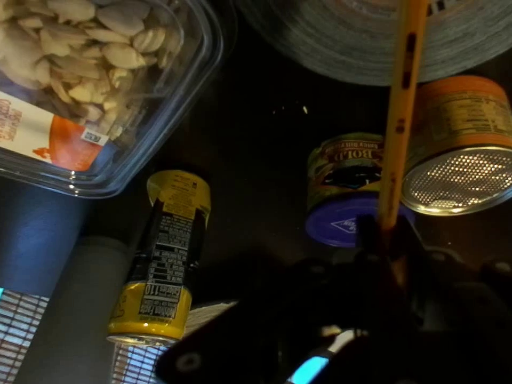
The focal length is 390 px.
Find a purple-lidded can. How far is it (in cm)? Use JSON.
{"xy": [333, 216], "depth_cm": 29.7}
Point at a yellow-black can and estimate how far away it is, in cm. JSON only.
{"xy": [165, 256], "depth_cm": 30.8}
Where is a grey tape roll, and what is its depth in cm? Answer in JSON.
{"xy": [339, 54], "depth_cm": 18.8}
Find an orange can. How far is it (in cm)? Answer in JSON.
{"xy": [463, 119], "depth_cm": 23.7}
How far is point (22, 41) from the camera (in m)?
0.179
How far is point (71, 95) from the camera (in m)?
0.202
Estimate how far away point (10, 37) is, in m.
0.177
